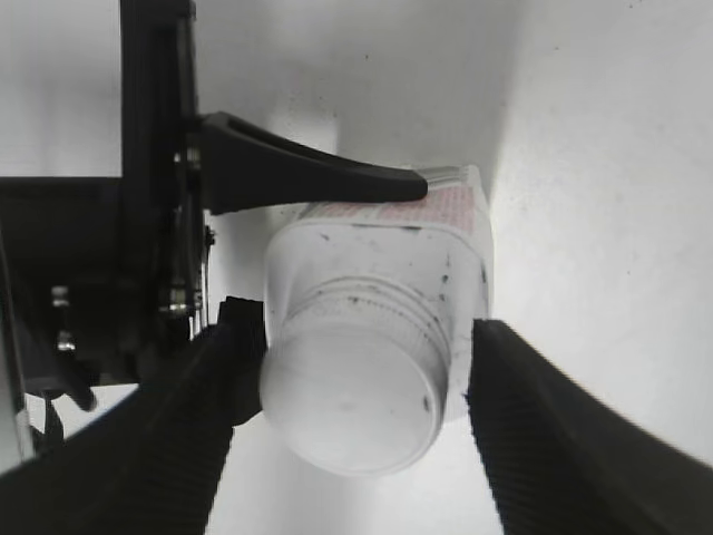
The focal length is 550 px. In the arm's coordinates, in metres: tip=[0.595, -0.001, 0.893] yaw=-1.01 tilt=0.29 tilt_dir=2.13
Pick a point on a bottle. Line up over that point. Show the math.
Bottle: pixel (377, 289)
Spot straight below the gripper: (353, 362)
Offset right in the picture ≈ 0.005 m
Offset up in the picture ≈ 0.017 m
Picture right, in the arm's axes = (cos(yaw), sin(yaw)) = (cos(-1.01), sin(-1.01)) = (0.532, -0.847)
Picture up, in the arm's axes = (-sin(yaw), cos(yaw)) = (0.847, 0.532)
Move = offset right × picture right + offset up × picture up = 0.005 × (0.532, -0.847) + 0.017 × (0.847, 0.532) = (0.017, 0.005) m
Target = tip + move = (0.595, -0.001) + (0.017, 0.005) = (0.612, 0.004) m
Distance to move = √(0.017² + 0.005²) = 0.018 m
Lined up to begin with (within 0.02 m)? 0.018 < 0.02, so yes
